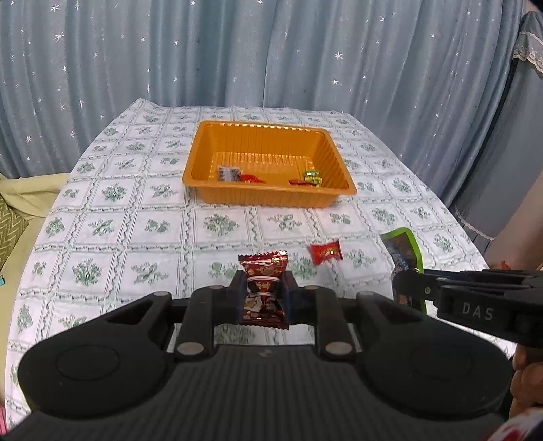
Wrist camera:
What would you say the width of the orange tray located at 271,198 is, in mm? 275 millimetres
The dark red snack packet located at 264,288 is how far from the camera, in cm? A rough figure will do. 15 centimetres
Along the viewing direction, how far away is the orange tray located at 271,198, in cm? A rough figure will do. 41 centimetres
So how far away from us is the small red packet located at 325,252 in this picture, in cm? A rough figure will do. 35 centimetres
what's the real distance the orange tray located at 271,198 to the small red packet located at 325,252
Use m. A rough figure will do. 0.12 metres
